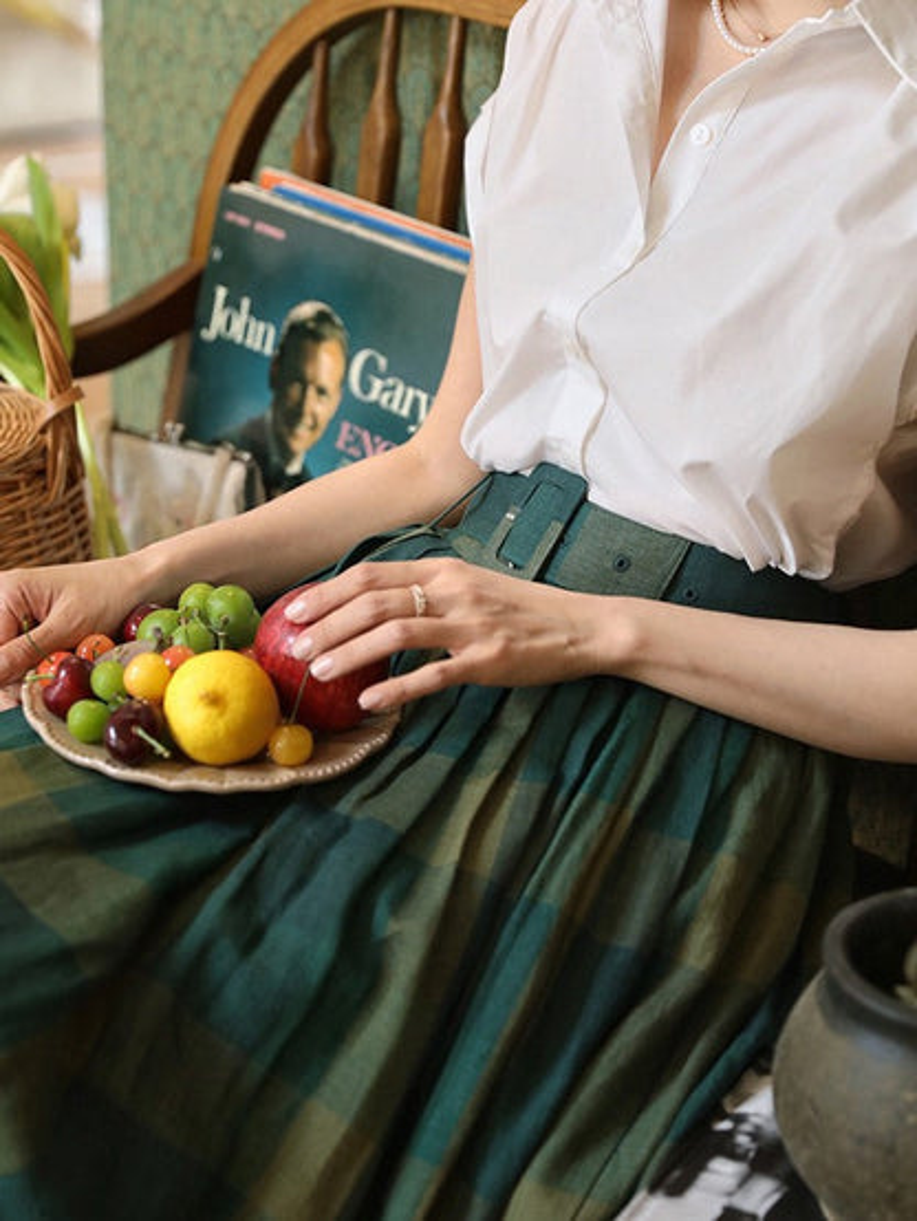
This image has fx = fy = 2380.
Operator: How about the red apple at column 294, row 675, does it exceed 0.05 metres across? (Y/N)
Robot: Y
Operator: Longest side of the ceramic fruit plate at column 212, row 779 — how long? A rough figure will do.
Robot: 0.2 metres
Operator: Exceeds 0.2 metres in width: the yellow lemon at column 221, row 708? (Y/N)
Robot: N
